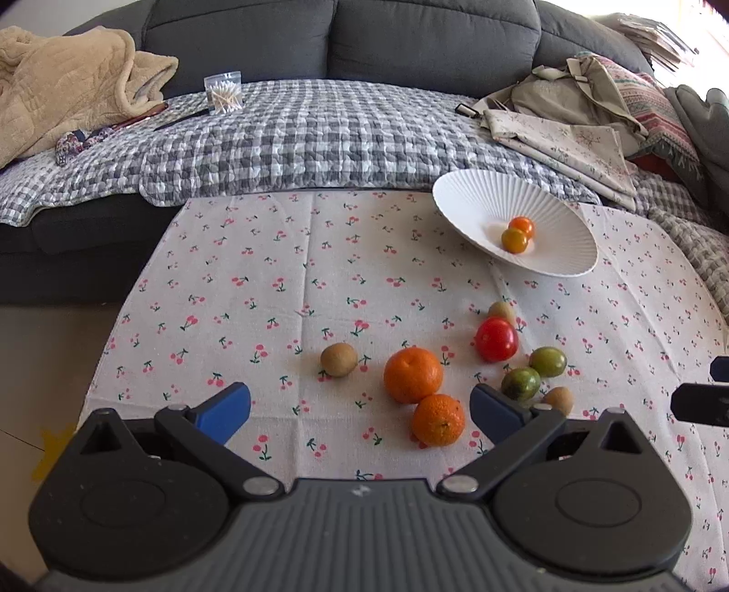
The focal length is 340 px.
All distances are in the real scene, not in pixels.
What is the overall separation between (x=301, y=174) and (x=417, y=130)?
0.197 metres

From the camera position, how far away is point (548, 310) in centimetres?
31.4

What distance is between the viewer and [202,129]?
448 millimetres

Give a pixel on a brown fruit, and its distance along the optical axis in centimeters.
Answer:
(338, 359), 24.9 centimeters

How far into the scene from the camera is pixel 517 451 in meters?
0.069

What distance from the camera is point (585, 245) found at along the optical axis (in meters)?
0.346

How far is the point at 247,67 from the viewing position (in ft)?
2.352

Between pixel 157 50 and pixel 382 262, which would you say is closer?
pixel 382 262

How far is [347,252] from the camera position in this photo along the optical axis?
358 mm

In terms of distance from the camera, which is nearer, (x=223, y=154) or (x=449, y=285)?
(x=449, y=285)

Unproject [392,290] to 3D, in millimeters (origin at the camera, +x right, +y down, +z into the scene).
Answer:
(31, -15, 324)

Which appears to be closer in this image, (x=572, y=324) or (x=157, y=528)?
(x=157, y=528)

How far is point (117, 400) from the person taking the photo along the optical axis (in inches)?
8.83

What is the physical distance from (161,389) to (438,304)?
25.7 centimetres

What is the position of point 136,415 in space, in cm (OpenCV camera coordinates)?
(-17.9, 8.7, 21.9)

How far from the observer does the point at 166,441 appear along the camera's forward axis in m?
0.078

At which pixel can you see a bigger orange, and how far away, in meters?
(412, 374), 0.228 meters

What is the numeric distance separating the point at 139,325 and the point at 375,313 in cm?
22.7

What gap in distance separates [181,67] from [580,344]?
109.8 cm

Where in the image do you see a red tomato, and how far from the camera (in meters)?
(496, 338), 0.258 meters
